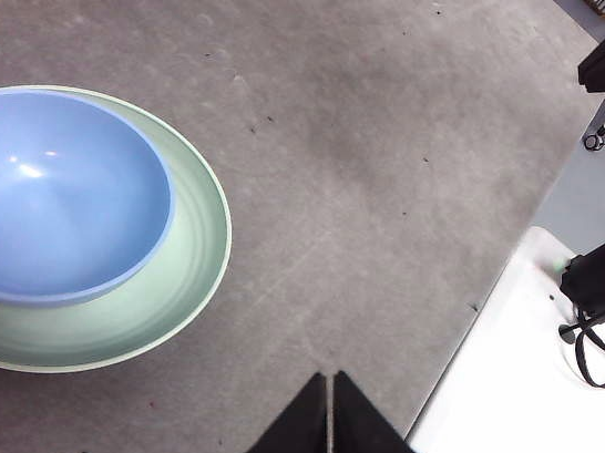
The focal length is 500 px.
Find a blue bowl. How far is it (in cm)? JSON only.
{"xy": [72, 198], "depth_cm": 31.6}
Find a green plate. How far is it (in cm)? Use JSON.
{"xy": [104, 331], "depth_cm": 29.5}
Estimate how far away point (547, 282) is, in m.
0.498
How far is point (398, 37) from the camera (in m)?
0.593
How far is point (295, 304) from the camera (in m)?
0.377
